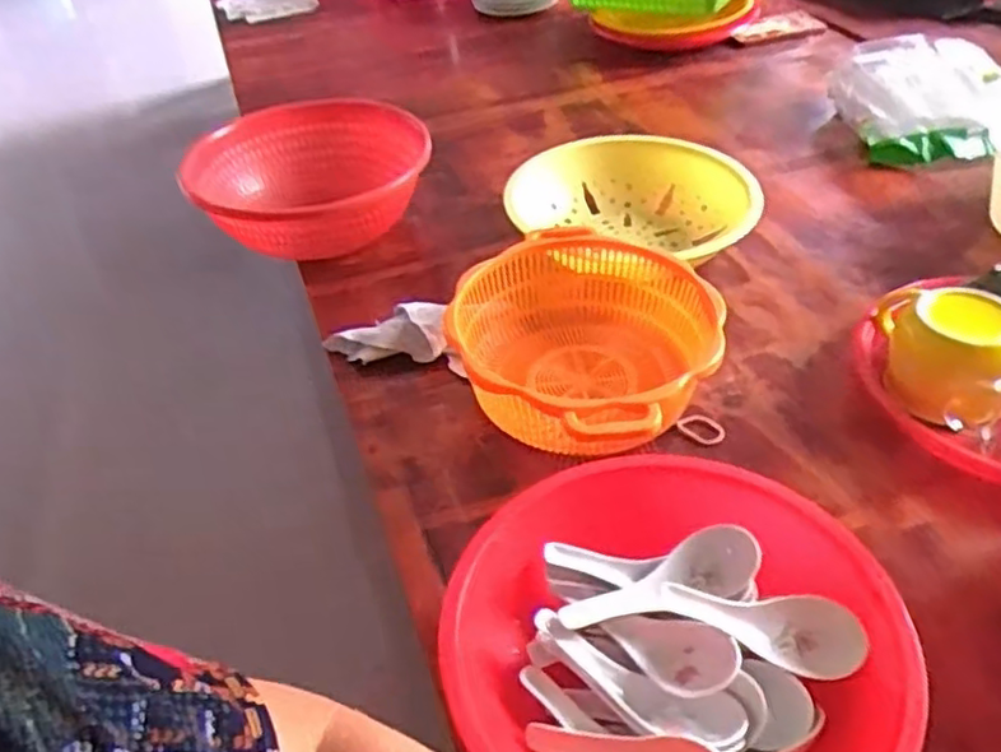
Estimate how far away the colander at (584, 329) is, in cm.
69.5
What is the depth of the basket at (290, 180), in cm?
91.7
